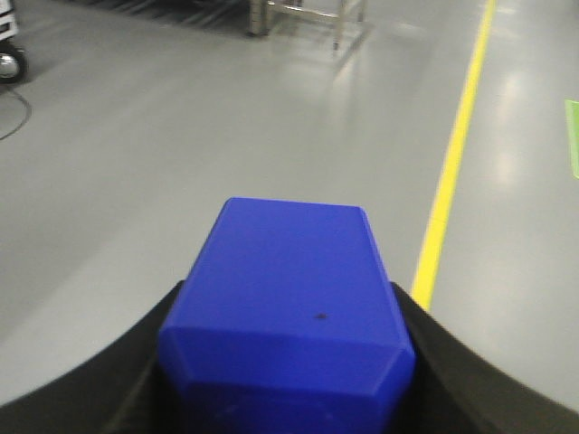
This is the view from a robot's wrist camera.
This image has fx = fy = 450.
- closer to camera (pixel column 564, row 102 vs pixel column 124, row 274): Pixel column 124, row 274.
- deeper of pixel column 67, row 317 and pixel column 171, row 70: Pixel column 171, row 70.
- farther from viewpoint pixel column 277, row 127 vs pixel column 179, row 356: Pixel column 277, row 127.
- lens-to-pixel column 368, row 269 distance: 11cm.
